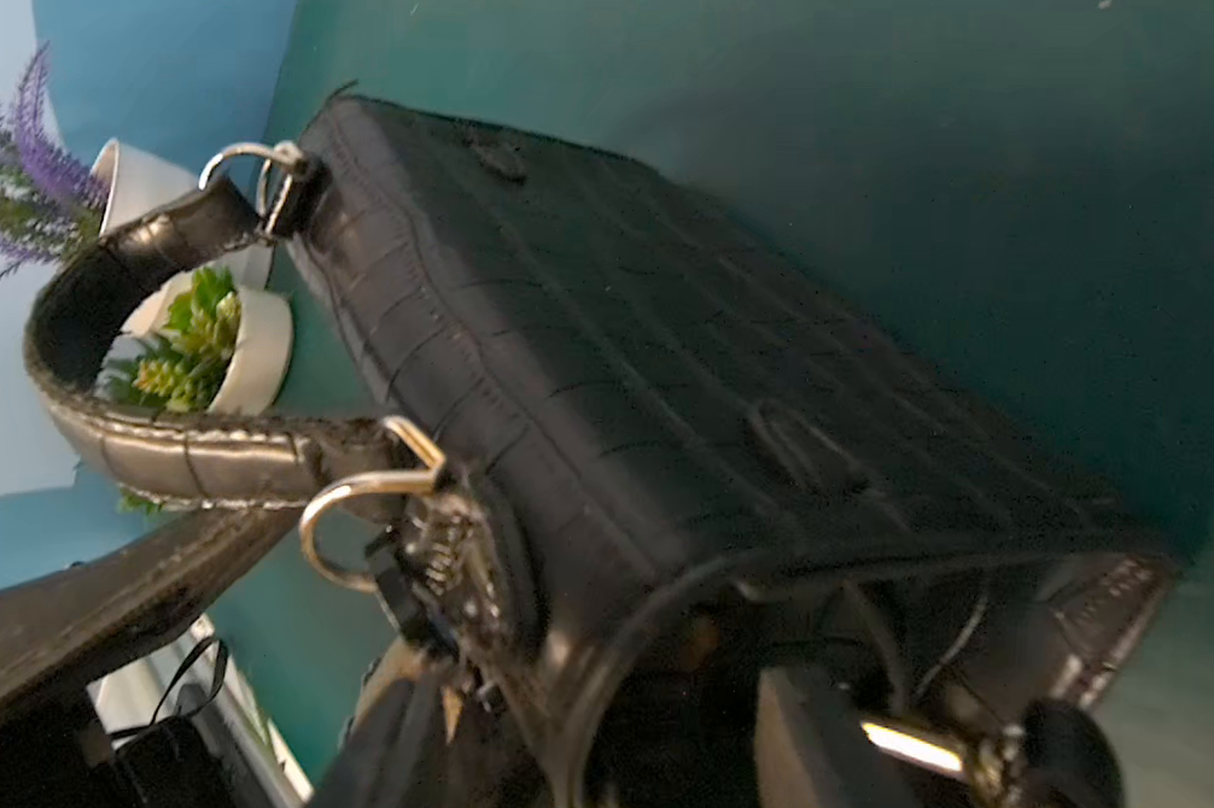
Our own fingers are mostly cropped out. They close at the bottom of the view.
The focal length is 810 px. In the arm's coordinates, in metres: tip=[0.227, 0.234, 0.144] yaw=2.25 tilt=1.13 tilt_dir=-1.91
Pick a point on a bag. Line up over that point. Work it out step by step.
Bag: pixel (630, 361)
Where the gripper would land: (587, 755)
Error right in the image: about -0.017 m (measured parallel to the ground, though from here the point appears right of the landing spot)
Error up in the image: about 0.056 m
Image right, in the arm's axes = (cos(yaw), sin(yaw)) = (cos(2.25), sin(2.25)) = (-0.628, 0.778)
Image up, in the arm's axes = (-sin(yaw), cos(yaw)) = (-0.778, -0.628)
Move = error right * image right + error up * image up = -0.017 * (-0.628, 0.778) + 0.056 * (-0.778, -0.628) = (-0.033, -0.048) m
New position = tip + move = (0.227, 0.234) + (-0.033, -0.048) = (0.194, 0.186) m
Distance to move = sqrt((-0.033)^2 + (-0.048)^2) = 0.058 m
Already lined up (within 0.02 m)? 0.058 >= 0.02, so no
